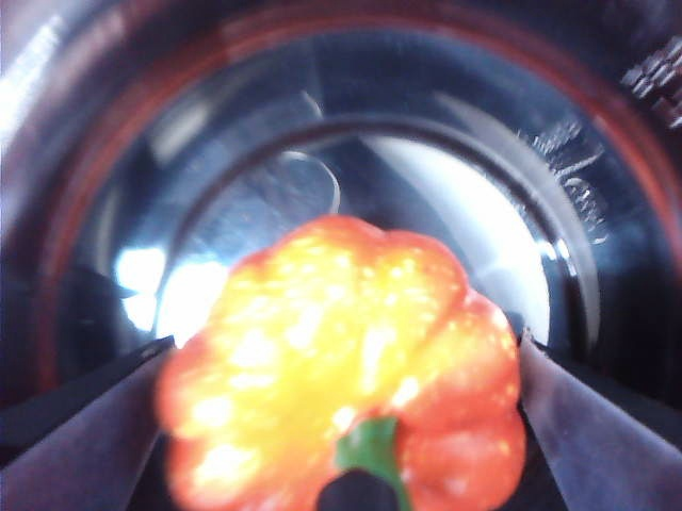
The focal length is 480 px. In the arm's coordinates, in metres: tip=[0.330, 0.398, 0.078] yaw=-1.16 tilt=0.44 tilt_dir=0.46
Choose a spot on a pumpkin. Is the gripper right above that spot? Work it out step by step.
Pumpkin: at (341, 363)
Where the gripper would land: (349, 346)
Gap right in the picture ≈ -0.001 m
Gap up in the picture ≈ 0.004 m
Picture right, in the arm's axes = (cos(yaw), sin(yaw)) = (cos(-1.16), sin(-1.16)) = (0.399, -0.917)
Picture up, in the arm's axes = (-sin(yaw), cos(yaw)) = (0.917, 0.399)
Move = gap right * picture right + gap up * picture up = -0.001 * (0.399, -0.917) + 0.004 * (0.917, 0.399) = (0.003, 0.003) m
Goal = tip + move = (0.330, 0.398) + (0.003, 0.003) = (0.333, 0.401) m
Distance to move = sqrt(0.003^2 + 0.003^2) = 0.004 m
Lined up (within 0.02 m)? 0.004 < 0.02, so yes
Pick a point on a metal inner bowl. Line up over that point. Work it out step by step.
Metal inner bowl: at (321, 160)
Where the gripper would land: (349, 346)
Gap right in the picture ≈ -0.011 m
Gap up in the picture ≈ 0.058 m
Picture right, in the arm's axes = (cos(yaw), sin(yaw)) = (cos(-1.16), sin(-1.16)) = (0.399, -0.917)
Picture up, in the arm's axes = (-sin(yaw), cos(yaw)) = (0.917, 0.399)
Move = gap right * picture right + gap up * picture up = -0.011 * (0.399, -0.917) + 0.058 * (0.917, 0.399) = (0.049, 0.033) m
Goal = tip + move = (0.330, 0.398) + (0.049, 0.033) = (0.379, 0.431) m
Distance to move = sqrt(0.049^2 + 0.033^2) = 0.059 m
Lined up to begin with (within 0.02 m)? 0.059 >= 0.02, so no
